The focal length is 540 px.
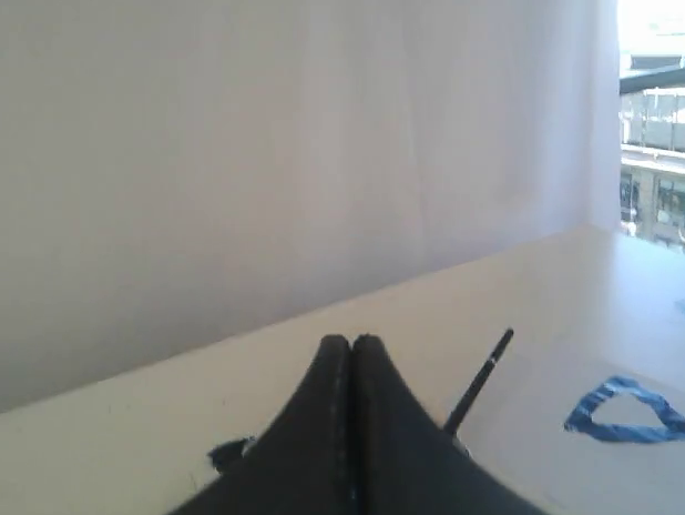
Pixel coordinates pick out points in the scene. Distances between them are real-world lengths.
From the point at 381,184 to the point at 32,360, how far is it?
518 mm

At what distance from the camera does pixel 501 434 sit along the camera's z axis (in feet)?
1.710

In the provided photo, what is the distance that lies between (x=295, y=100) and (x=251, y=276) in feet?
0.828

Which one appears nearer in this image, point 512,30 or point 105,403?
point 105,403

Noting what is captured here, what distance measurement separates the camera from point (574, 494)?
17.46 inches

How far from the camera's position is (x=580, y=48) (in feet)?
2.972

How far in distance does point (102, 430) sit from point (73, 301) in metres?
0.178

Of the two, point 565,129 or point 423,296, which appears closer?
point 423,296

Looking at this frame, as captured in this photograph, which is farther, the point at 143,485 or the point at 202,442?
the point at 202,442

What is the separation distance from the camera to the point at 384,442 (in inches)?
3.08

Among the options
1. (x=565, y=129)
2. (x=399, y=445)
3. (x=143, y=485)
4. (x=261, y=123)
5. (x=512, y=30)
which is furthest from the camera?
(x=565, y=129)

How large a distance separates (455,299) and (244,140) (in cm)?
38.3

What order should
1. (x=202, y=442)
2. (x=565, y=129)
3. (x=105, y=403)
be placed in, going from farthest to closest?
(x=565, y=129) → (x=105, y=403) → (x=202, y=442)

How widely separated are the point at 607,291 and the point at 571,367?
0.234m

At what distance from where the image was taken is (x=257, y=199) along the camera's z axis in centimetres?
74.1

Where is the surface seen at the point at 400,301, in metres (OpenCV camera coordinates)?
(0.087, 0.065, 0.822)

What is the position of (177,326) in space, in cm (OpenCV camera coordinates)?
(-22.5, 9.4, 75.5)

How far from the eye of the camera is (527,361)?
0.633 meters

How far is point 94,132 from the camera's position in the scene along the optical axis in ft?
2.056

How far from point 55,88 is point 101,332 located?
0.305 m

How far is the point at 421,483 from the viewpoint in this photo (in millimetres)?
68

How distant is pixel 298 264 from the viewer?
2.639 feet

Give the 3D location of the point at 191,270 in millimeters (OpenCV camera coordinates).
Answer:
(-203, 17, 736)
